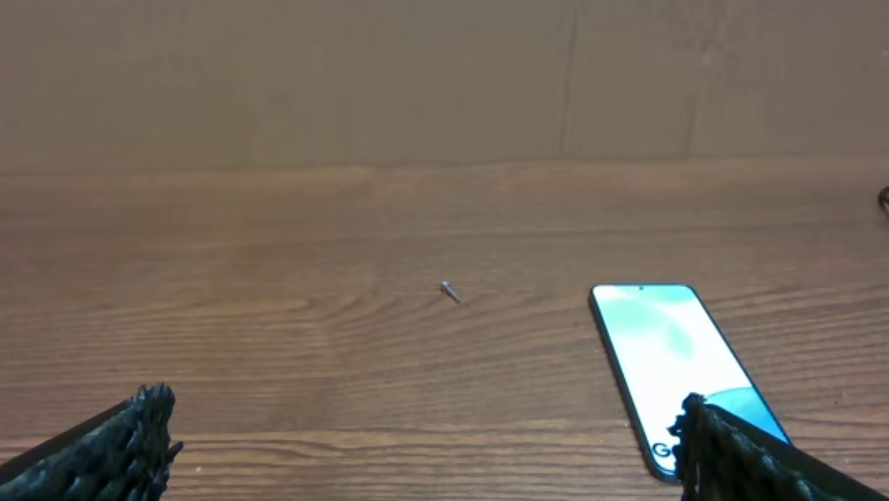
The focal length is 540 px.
**Question:** how much to nudge the hand left or right for the phone @ (675, 360)
Measure in meters.
**Answer:** right 0.151

**Question:** Along the approach direction, how far is the phone @ (675, 360) past the fingertips? Measure in meters. Leave out the unit.
**Answer:** 0.190

